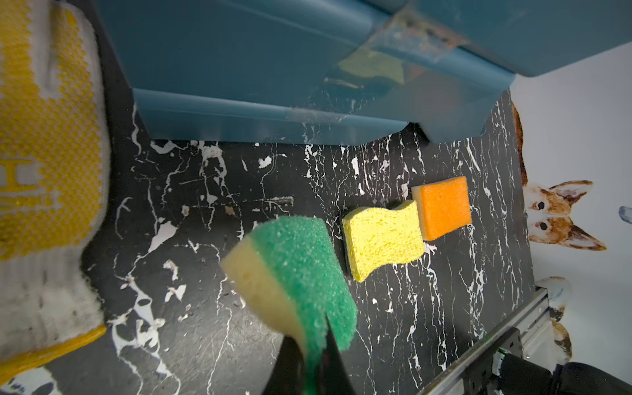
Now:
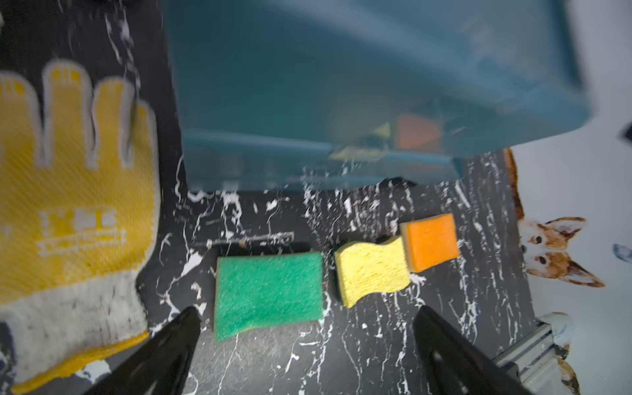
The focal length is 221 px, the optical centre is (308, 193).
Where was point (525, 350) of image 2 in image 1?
[525, 315]
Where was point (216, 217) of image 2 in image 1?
[193, 176]
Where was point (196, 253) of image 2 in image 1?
[167, 222]
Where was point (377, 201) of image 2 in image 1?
[387, 162]
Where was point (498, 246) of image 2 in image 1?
[505, 212]
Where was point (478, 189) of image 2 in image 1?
[487, 151]
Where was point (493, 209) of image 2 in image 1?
[501, 174]
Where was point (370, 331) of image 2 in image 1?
[380, 306]
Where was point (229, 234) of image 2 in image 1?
[212, 198]
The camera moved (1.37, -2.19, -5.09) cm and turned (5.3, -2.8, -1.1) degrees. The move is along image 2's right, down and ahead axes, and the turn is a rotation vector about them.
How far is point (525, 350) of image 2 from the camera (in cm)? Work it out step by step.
Match in image 1: (525, 315)
Lens distortion: small, but non-square pixels can throw off triangulation
Estimated depth ≈ 47.2 cm
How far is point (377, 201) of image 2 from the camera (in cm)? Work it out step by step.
Match in image 1: (387, 162)
Lens distortion: small
Corrected for the turn = (387, 162) rotated by (-5.3, 2.8, 1.1) degrees = (399, 184)
Parallax in x = 399 − 377 = 22 px
Pixels from centre = 399 − 308 = 91 px
Depth = (focal length × move right − pixels from centre × move ahead) / parallax = (221 × 1.37 − 91 × (-5.09)) / 22 = (302.77 − (-463.19)) / 22 = 765.96 / 22 = 34.8 cm
